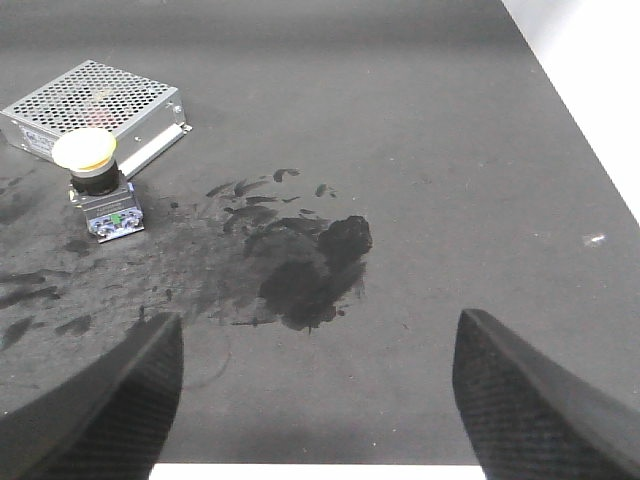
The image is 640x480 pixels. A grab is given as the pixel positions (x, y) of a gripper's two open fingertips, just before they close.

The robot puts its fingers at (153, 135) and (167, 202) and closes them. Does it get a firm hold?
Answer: No

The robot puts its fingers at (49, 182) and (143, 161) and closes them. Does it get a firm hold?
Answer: Yes

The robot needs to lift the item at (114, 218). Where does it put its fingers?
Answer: [[33, 185], [160, 171]]

